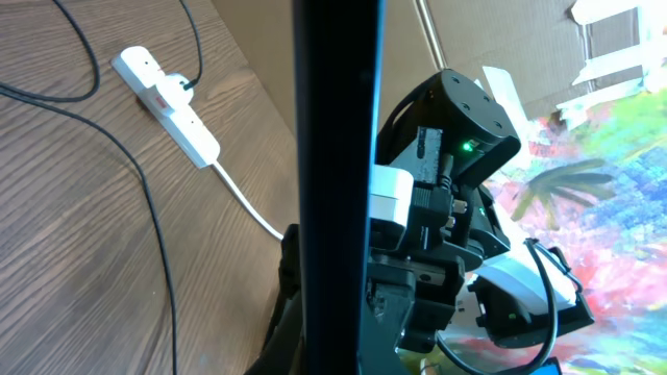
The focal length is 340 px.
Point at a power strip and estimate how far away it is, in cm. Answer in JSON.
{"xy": [156, 86], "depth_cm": 48.3}
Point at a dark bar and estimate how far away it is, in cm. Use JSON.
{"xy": [337, 26], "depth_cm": 4.3}
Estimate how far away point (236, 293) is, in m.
0.562
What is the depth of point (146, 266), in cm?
43.2
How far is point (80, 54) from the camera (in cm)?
44.0
